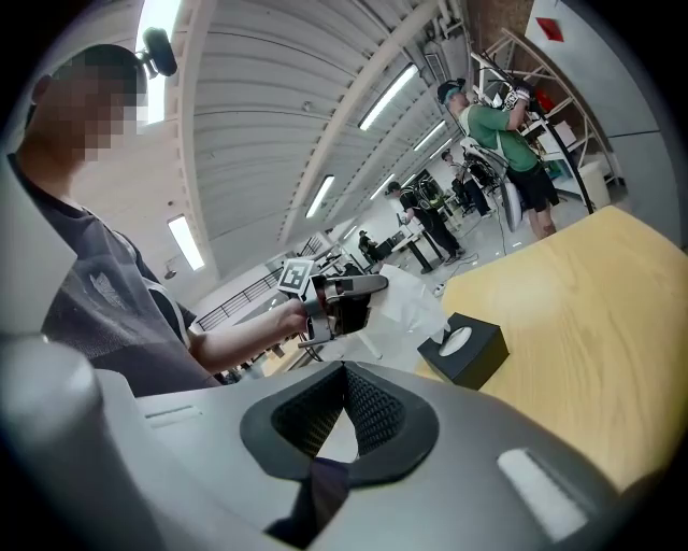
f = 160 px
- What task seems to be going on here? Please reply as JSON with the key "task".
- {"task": "pulling a tissue out of a dark tissue box"}
- Quick sanity check: the raised tissue at pixel x=416, y=306 more than 20cm out from the camera?
- Yes
- Quick one: depth of point x=464, y=383?
- About 18.1cm
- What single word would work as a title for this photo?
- Workshop
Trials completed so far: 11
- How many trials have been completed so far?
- So far, 11 trials have been completed.
- How far from the camera would you say the box at pixel x=466, y=351 is?
- About 19.9cm
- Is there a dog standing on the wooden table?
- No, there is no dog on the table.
